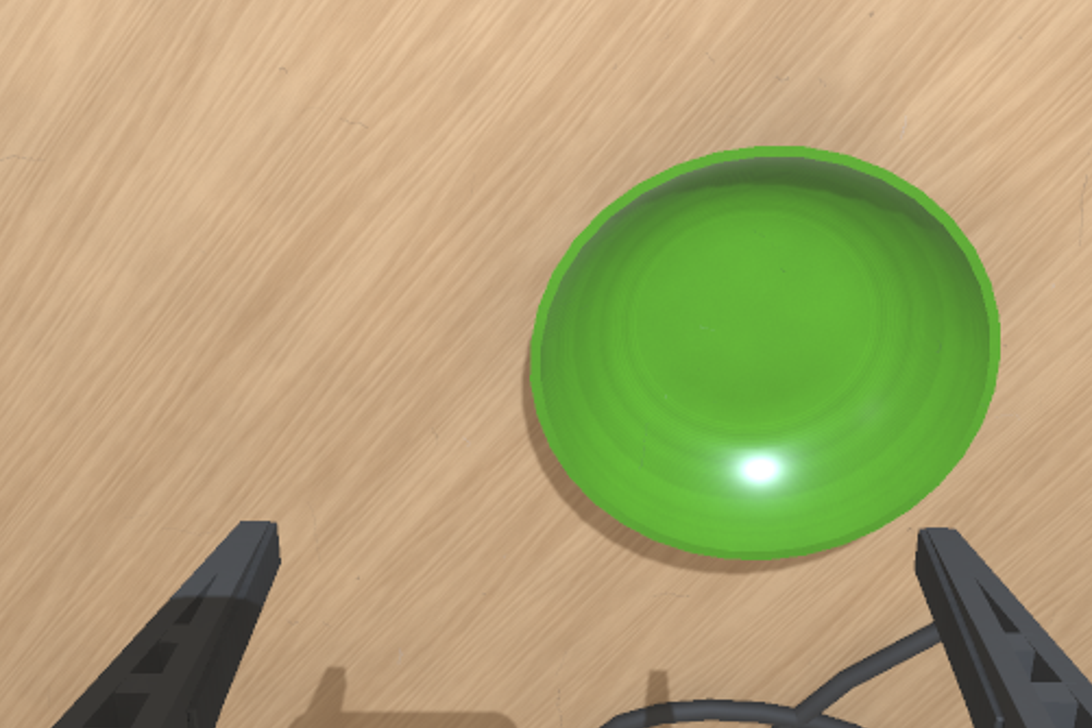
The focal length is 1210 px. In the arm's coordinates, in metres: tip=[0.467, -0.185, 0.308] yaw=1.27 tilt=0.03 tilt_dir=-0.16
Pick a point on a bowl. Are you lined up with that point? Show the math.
Bowl: at (766, 352)
Spot straight below the gripper: (599, 66)
Offset right in the image ≈ 0.053 m
Offset up in the image ≈ -0.088 m
Image right, in the arm's axes = (cos(yaw), sin(yaw)) = (cos(1.27), sin(1.27)) = (0.296, 0.955)
Image up, in the arm's axes = (-sin(yaw), cos(yaw)) = (-0.955, 0.296)
Move = offset right × image right + offset up × image up = 0.053 × (0.296, 0.955) + (-0.088) × (-0.955, 0.296) = (0.100, 0.025) m
Goal = tip + move = (0.467, -0.185) + (0.100, 0.025) = (0.567, -0.160) m
Length of the move = √(0.100² + 0.025²) = 0.103 m
Lined up (within 0.02 m)? 0.103 ≥ 0.02, so no
